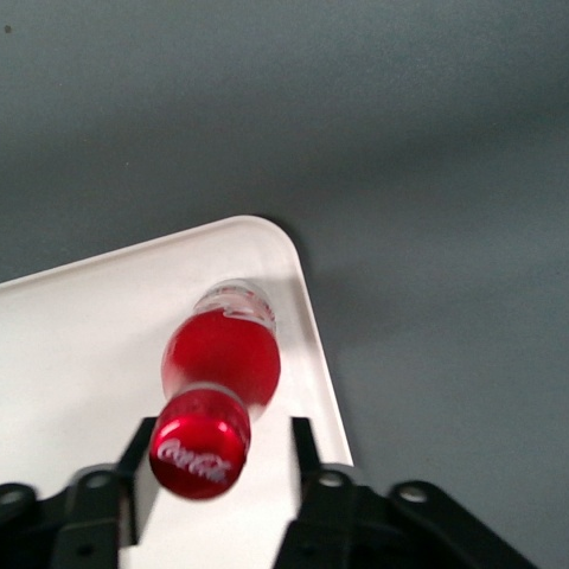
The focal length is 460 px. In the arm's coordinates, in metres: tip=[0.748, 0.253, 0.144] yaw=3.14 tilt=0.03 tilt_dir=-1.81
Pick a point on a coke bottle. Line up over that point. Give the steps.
Coke bottle: at (200, 456)
Going straight down, the gripper lands at: (219, 441)
Offset right in the image ≈ -0.003 m
Offset up in the image ≈ 0.010 m (measured parallel to the ground, though from here the point appears below the landing spot)
Image right, in the arm's axes = (cos(yaw), sin(yaw)) = (cos(3.14), sin(3.14)) = (-1.000, 0.002)
Image up, in the arm's axes = (-sin(yaw), cos(yaw)) = (-0.002, -1.000)
Move = offset right × image right + offset up × image up = -0.003 × (-1.000, 0.002) + 0.010 × (-0.002, -1.000) = (0.003, -0.010) m
Goal = tip + move = (0.748, 0.253) + (0.003, -0.010) = (0.751, 0.243) m
Distance to move = √(0.003² + (-0.010)²) = 0.010 m
Lined up before moving (within 0.02 m)? 0.010 < 0.02, so yes
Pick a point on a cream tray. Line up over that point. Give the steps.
Cream tray: at (42, 356)
Going straight down, the gripper lands at: (219, 441)
Offset right in the image ≈ -0.128 m
Offset up in the image ≈ -0.006 m (measured parallel to the ground, though from here the point appears above the landing spot)
Image right, in the arm's axes = (cos(yaw), sin(yaw)) = (cos(3.14), sin(3.14)) = (-1.000, 0.002)
Image up, in the arm's axes = (-sin(yaw), cos(yaw)) = (-0.002, -1.000)
Move = offset right × image right + offset up × image up = -0.128 × (-1.000, 0.002) + (-0.006) × (-0.002, -1.000) = (0.128, 0.006) m
Goal = tip + move = (0.748, 0.253) + (0.128, 0.006) = (0.876, 0.259) m
Distance to move = √(0.128² + 0.006²) = 0.128 m
Lined up before moving (within 0.02 m)? 0.128 ≥ 0.02, so no
